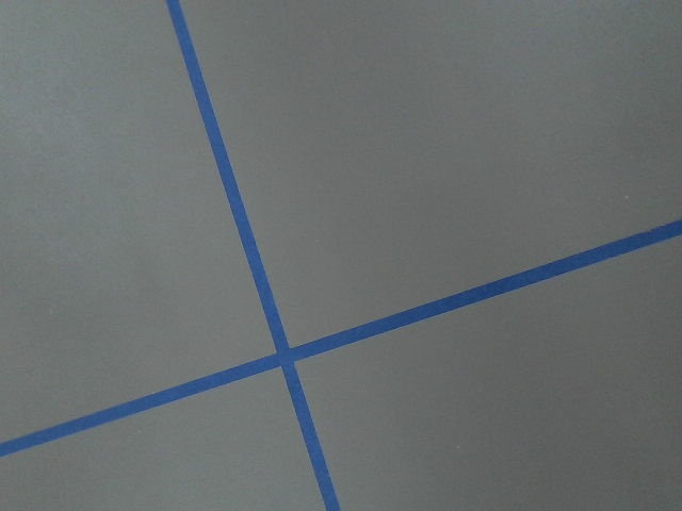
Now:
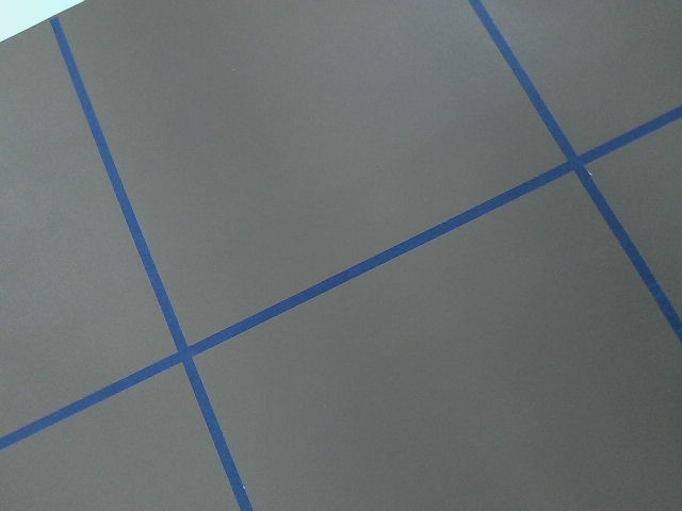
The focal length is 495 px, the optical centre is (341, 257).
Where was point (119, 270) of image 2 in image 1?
[209, 243]
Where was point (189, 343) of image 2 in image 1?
[291, 345]
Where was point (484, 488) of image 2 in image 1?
out of view
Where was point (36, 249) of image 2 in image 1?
[107, 202]
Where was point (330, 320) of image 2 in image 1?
[473, 341]
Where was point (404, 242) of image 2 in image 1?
[583, 252]
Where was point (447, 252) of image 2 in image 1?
[639, 274]
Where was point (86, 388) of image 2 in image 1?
[162, 381]
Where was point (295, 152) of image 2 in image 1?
[449, 113]
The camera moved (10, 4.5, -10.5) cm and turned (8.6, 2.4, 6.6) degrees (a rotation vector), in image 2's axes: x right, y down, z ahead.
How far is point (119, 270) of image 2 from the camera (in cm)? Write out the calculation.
Same point in image 1: (209, 243)
Lens distortion: small
With the camera's turn undone = (209, 243) rotated by (-8.6, -2.4, -6.6) degrees = (189, 335)
Parallax in x = 189 - 119 = 70 px
Pixels from centre = 189 - 341 = -152 px
Depth = (focal length * move right - pixels from centre * move ahead) / parallax = (495 * 10 - (-152) * (-10.5)) / 70 = (4950 - 1596) / 70 = 3354 / 70 = 47.9 cm
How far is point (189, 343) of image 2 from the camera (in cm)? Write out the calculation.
Same point in image 1: (291, 345)
Lens distortion: small
With the camera's turn undone = (291, 345) rotated by (-8.6, -2.4, -6.6) degrees = (283, 432)
Parallax in x = 283 - 189 = 94 px
Pixels from centre = 283 - 341 = -58 px
Depth = (focal length * move right - pixels from centre * move ahead) / parallax = (495 * 10 - (-58) * (-10.5)) / 94 = (4950 - 609) / 94 = 4341 / 94 = 46.2 cm
